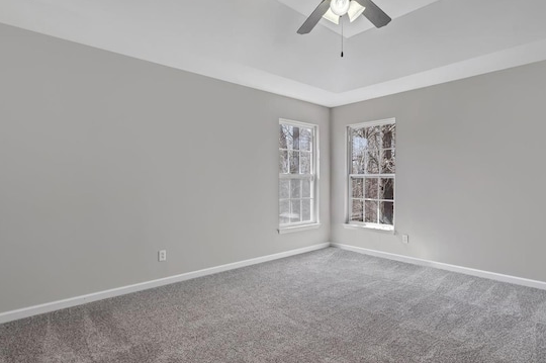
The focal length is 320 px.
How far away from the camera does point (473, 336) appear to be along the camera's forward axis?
2.36 m

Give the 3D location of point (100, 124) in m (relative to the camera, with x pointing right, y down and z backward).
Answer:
(-1.69, -0.56, -3.18)

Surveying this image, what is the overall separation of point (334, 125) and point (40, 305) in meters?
4.43

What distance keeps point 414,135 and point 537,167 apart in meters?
1.44

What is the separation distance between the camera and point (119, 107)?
3286mm

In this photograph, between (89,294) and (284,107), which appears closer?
(89,294)

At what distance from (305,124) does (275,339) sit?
3.43 m

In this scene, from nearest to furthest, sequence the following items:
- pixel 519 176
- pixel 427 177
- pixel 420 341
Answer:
pixel 420 341 → pixel 519 176 → pixel 427 177

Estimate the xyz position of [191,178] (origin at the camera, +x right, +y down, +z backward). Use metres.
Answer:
(-0.96, -0.04, -3.80)

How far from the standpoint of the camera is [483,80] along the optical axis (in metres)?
3.63

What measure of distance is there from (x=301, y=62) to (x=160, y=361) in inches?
129

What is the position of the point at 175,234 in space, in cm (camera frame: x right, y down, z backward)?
(-111, 60, -370)

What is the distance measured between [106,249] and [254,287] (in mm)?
1542

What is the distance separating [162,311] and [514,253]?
374cm

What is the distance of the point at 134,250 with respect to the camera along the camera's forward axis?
3417mm

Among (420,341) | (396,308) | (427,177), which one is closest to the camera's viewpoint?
(420,341)

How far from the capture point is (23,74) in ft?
9.13

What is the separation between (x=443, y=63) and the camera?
3.33 m

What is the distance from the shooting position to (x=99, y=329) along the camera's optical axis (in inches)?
101

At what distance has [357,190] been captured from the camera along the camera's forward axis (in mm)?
5172

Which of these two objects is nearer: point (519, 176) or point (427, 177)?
point (519, 176)

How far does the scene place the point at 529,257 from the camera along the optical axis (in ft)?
11.1

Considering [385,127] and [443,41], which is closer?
[443,41]
